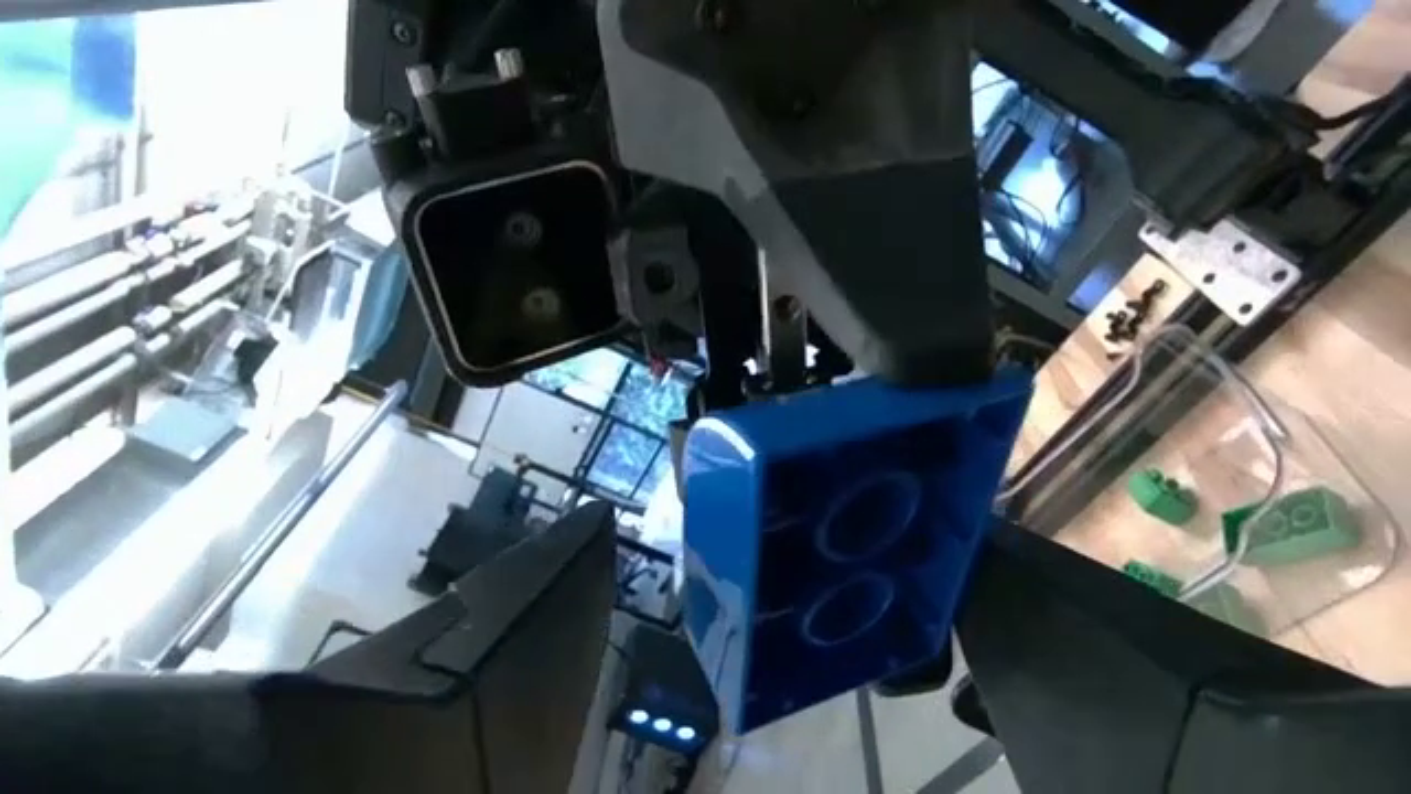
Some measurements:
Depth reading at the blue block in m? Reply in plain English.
The camera is 0.075 m from the blue block.
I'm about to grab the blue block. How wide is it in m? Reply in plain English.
Approximately 0.036 m.
